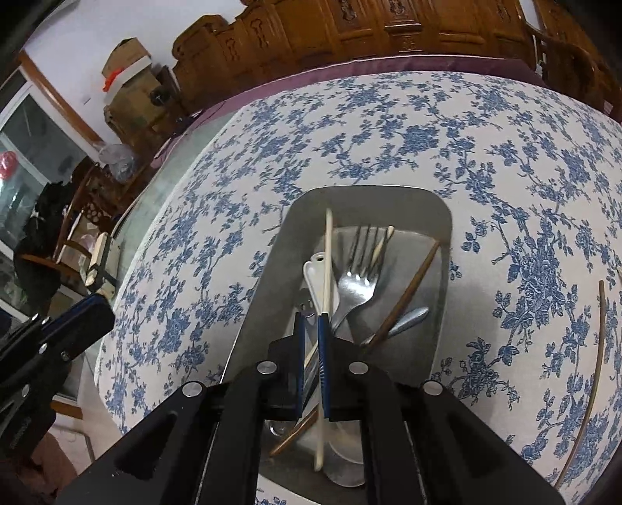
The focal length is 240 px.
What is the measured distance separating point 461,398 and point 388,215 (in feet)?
0.51

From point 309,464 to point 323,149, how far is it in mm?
352

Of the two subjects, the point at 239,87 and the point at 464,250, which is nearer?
the point at 464,250

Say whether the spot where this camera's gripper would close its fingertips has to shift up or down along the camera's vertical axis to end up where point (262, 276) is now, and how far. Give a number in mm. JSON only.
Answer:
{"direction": "up", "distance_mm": 26}

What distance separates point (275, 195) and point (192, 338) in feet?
0.65

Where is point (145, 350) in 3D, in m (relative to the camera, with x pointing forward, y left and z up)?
(0.265, 0.233, -0.126)

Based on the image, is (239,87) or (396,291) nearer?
(396,291)

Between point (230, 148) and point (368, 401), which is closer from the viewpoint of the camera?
point (368, 401)

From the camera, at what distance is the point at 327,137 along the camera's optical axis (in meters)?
0.31

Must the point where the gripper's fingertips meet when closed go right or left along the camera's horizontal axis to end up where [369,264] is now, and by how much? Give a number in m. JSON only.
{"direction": "right", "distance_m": 0.043}

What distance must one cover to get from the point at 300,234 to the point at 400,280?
0.300ft

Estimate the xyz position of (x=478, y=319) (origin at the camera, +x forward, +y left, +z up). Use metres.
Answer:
(0.141, -0.124, -0.042)

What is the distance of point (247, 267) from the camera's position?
251 mm

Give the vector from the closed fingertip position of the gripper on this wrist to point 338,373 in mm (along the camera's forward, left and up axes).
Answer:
(-50, -9, -4)

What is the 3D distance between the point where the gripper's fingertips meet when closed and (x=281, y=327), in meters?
0.07

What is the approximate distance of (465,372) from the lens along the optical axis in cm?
12.8

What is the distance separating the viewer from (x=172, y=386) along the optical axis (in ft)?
0.72

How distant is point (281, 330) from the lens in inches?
7.66

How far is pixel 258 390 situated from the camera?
0.07 metres

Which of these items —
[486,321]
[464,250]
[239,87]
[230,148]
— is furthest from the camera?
[239,87]

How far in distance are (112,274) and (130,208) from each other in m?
0.25

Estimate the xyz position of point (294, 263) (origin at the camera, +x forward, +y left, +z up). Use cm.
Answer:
(20.1, 1.3, -0.1)

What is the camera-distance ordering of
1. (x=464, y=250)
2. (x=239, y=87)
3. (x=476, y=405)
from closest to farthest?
1. (x=476, y=405)
2. (x=464, y=250)
3. (x=239, y=87)

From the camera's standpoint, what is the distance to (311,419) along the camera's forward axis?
146 millimetres

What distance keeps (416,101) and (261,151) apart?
268 millimetres

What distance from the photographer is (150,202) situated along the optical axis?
0.52 m

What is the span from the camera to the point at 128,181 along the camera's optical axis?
1.26 m
